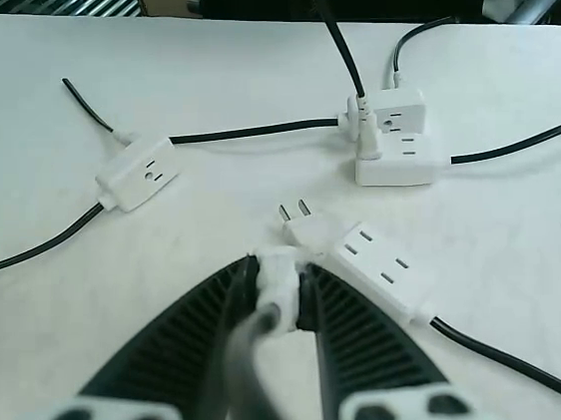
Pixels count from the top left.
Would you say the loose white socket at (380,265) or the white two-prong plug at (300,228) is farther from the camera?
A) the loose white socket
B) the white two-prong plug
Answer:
B
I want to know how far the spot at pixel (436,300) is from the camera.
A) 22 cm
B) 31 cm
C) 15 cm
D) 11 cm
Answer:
A
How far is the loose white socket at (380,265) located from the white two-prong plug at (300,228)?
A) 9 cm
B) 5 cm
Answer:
B
